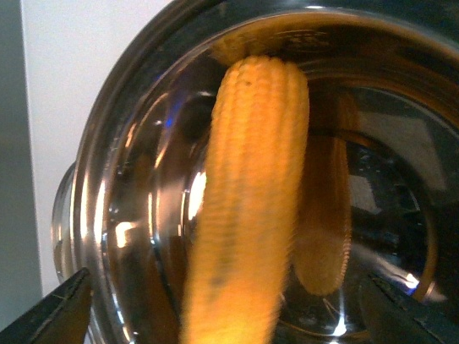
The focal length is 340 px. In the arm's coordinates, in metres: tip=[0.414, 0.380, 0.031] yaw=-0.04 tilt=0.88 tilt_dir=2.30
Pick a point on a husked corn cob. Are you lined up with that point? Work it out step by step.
Husked corn cob: at (234, 285)
Spot straight below the gripper: (351, 257)
Gap right in the image ≈ -0.031 m
Gap up in the image ≈ -0.010 m
Image right, in the arm's axes = (cos(yaw), sin(yaw)) = (cos(-0.04), sin(-0.04)) = (0.999, -0.040)
Image up, in the arm's axes = (-sin(yaw), cos(yaw)) = (0.040, 0.999)
Move = gap right × image right + gap up × image up = -0.031 × (0.999, -0.040) + (-0.010) × (0.040, 0.999) = (-0.031, -0.009) m
Goal = tip + move = (0.414, 0.380) + (-0.031, -0.009) = (0.383, 0.371) m
Distance to move = √((-0.031)² + (-0.009)²) = 0.032 m
Lined up (within 0.02 m)? 0.032 ≥ 0.02, so no
